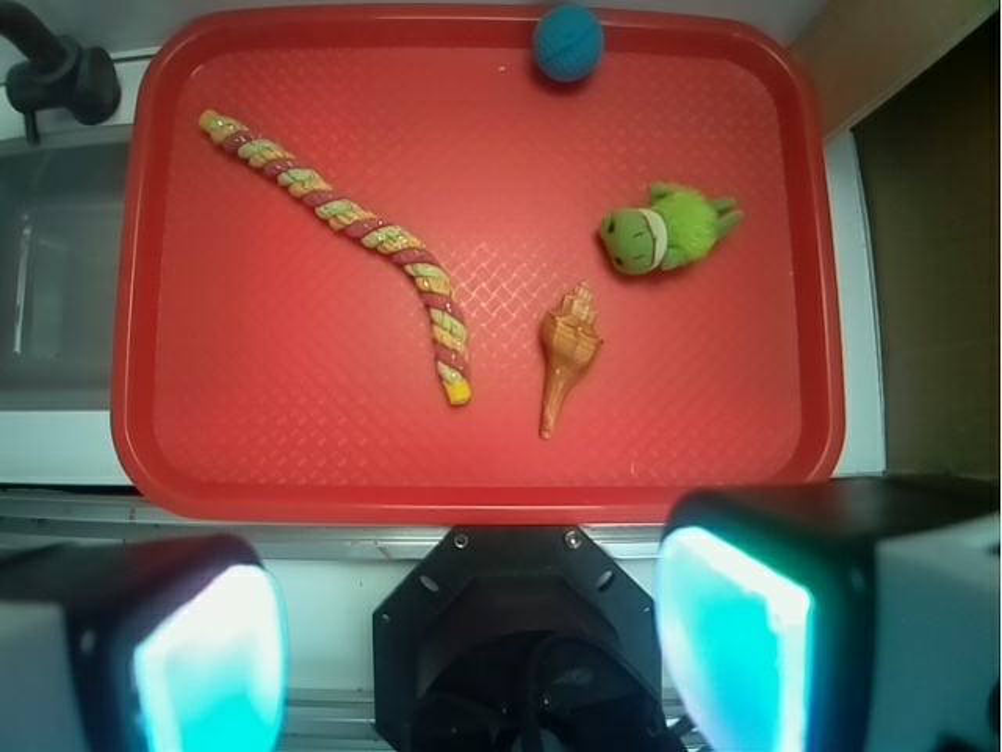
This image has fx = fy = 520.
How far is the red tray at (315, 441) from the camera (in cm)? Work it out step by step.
True size ≈ 40.9 cm
Edges: (121, 265), (833, 265)
Apparent size = 833 − 121 = 712 px
Depth = focal length × true size / apparent size = 520 × 40.9 / 712 = 29.9 cm
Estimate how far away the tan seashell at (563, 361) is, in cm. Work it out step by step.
True size ≈ 2.6 cm
Edges: (545, 361), (594, 361)
Apparent size = 594 − 545 = 49 px
Depth = focal length × true size / apparent size = 520 × 2.6 / 49 = 27.6 cm
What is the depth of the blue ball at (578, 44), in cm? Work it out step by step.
True size ≈ 4.0 cm
Edges: (533, 44), (605, 44)
Apparent size = 605 − 533 = 72 px
Depth = focal length × true size / apparent size = 520 × 4.0 / 72 = 28.9 cm
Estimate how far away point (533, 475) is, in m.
0.289
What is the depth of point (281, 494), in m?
0.280
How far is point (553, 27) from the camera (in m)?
0.278
